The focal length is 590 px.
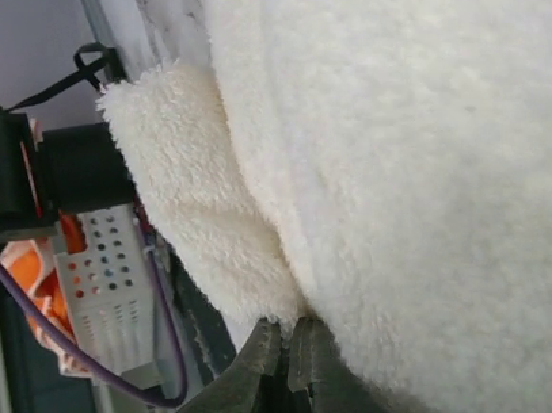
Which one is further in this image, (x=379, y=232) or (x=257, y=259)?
(x=257, y=259)

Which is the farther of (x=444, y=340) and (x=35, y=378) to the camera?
(x=35, y=378)

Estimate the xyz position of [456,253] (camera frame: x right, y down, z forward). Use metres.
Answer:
(0.025, 0.007, 0.079)

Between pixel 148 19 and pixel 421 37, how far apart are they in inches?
10.64

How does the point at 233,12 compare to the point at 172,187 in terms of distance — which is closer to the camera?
the point at 233,12

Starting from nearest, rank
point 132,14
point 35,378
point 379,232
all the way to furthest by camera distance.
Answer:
1. point 379,232
2. point 132,14
3. point 35,378

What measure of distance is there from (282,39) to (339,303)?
48 mm

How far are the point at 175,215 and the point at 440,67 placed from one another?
0.092 metres

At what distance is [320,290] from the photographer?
4.61 inches

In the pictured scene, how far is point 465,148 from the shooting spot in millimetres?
74

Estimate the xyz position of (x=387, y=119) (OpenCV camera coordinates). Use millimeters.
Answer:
(16, -12, 85)

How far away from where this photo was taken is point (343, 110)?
0.093 meters

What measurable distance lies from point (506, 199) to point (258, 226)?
82mm

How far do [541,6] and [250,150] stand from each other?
3.31 inches

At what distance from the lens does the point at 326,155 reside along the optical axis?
0.101 meters

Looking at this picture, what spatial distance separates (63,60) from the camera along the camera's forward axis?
0.705 metres

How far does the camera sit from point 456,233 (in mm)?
78

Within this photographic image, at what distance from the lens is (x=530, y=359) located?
7.1cm

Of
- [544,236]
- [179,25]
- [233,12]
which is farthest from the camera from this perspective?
[179,25]

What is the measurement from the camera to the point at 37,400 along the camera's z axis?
2.092 metres

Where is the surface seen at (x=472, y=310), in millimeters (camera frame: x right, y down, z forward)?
(27, 14, 78)

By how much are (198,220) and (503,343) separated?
91 millimetres

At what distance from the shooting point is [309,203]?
0.112 meters
